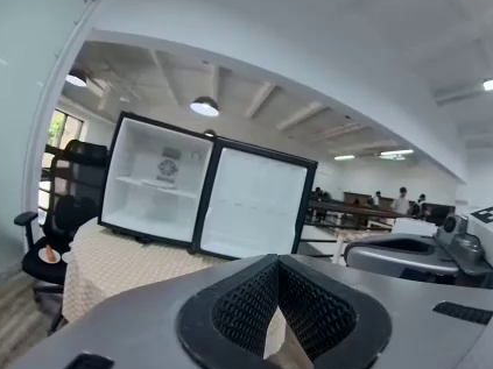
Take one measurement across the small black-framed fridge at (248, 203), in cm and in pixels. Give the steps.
Actual size ≈ 39.4 cm
Endpoints: (203, 193), (304, 217)
Apparent size = √((304 - 203)² + (217 - 193)²) = 104 px
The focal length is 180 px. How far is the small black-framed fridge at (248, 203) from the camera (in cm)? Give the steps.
Depth = focal length × actual size / apparent size = 180 × 39.4 / 104 = 68.2 cm
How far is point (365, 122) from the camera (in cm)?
221.3
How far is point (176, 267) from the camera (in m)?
0.51
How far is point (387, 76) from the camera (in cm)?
218.2
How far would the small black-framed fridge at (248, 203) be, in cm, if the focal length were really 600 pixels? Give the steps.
Depth = focal length × actual size / apparent size = 600 × 39.4 / 104 = 227.3 cm
